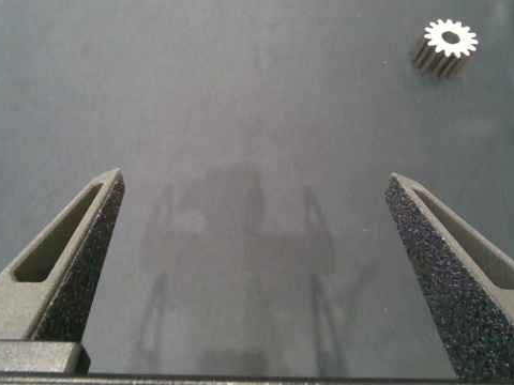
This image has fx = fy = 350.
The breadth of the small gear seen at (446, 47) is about 1.6 in.
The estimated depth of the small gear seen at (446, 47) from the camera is 11.1 in.
